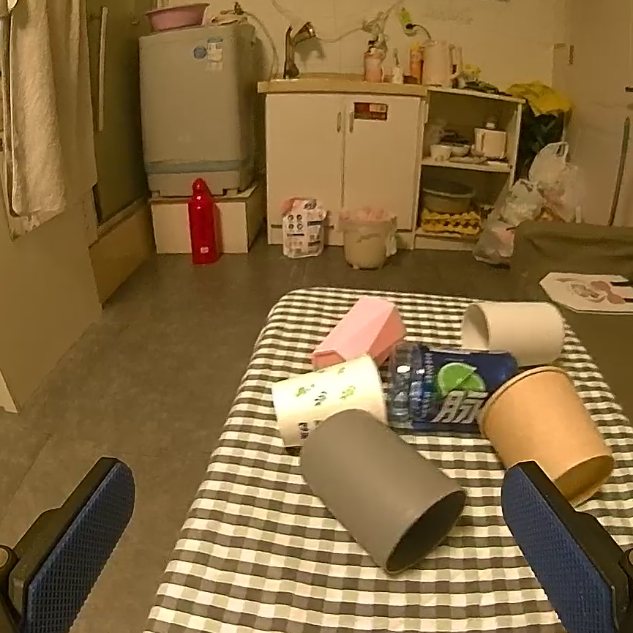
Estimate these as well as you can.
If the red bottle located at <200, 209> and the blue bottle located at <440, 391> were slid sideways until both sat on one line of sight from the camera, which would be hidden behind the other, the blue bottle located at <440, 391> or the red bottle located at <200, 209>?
The red bottle
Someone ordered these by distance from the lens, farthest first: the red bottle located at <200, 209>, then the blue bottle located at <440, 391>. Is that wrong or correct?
Correct
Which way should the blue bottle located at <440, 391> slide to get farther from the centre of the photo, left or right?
Right
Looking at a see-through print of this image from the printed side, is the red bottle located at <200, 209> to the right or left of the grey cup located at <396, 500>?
Left
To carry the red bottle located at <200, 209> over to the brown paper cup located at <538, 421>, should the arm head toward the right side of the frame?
Yes
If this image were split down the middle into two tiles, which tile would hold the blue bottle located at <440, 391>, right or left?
Right
